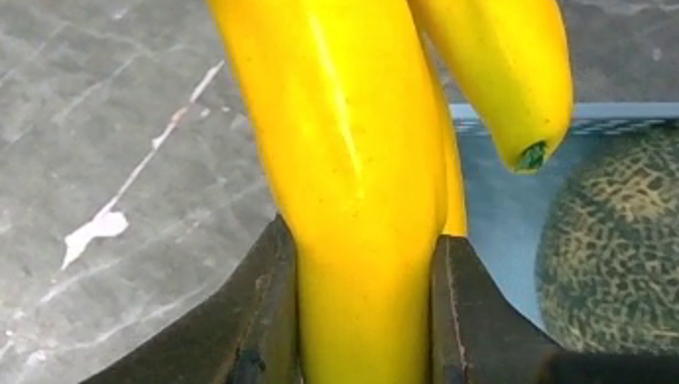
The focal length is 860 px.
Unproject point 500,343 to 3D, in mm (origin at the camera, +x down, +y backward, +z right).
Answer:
(16, -92, 17)

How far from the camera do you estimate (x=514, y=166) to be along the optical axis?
151 millimetres

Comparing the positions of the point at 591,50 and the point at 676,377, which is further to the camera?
the point at 591,50

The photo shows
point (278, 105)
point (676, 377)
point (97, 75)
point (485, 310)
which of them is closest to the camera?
point (676, 377)

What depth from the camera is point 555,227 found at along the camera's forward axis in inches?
12.86

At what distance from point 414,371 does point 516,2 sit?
0.06 meters

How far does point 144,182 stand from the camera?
395 millimetres

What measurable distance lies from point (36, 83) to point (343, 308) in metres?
0.30

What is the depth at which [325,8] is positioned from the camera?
134 millimetres

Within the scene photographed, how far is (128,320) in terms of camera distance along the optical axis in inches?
15.60

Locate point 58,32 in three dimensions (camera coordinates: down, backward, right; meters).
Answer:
(-0.072, -0.392, -0.126)

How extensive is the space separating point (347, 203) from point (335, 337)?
2.0 cm

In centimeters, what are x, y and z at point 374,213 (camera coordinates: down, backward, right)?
(0.3, -12.9, 0.6)

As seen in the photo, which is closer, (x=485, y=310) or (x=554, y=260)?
(x=485, y=310)

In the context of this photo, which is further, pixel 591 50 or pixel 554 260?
pixel 591 50

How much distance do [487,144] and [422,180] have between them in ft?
0.85

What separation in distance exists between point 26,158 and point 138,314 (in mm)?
86

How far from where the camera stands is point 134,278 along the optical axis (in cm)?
39.6

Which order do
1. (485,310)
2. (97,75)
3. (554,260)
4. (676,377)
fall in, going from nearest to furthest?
(676,377) < (485,310) < (554,260) < (97,75)

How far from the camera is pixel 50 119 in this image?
0.39m

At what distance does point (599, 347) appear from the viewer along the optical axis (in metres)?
0.30

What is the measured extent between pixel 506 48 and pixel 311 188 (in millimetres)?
42

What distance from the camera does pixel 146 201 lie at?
395mm
